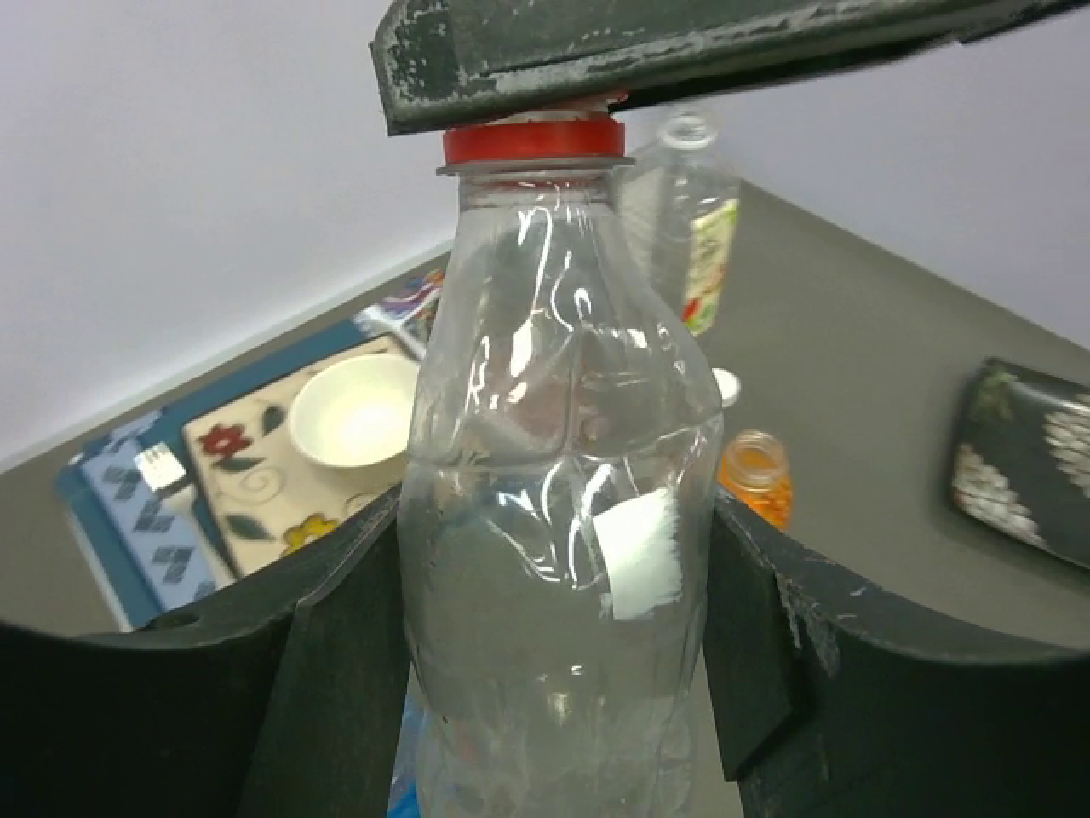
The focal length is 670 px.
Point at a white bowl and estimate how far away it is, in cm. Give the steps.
Position in the image: (360, 411)
Edge pixels: (341, 467), (357, 357)
Span in the image = √((357 − 341)² + (467 − 357)²) = 111 px
Physical span ≈ 9.4 cm
Distance from the camera = focal length × physical span / span in the image = 670 × 9.4 / 111 = 56.7 cm
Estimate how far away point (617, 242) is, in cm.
10.9
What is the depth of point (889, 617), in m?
0.074
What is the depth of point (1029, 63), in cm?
59.3
